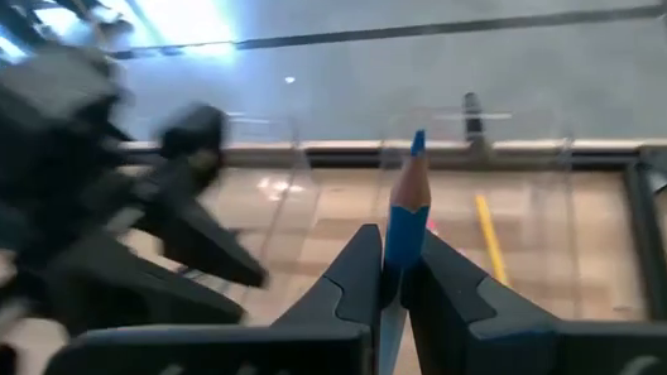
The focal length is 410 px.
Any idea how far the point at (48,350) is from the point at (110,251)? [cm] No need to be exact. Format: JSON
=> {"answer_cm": 44}
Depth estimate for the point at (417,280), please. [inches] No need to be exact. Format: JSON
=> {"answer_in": 3}
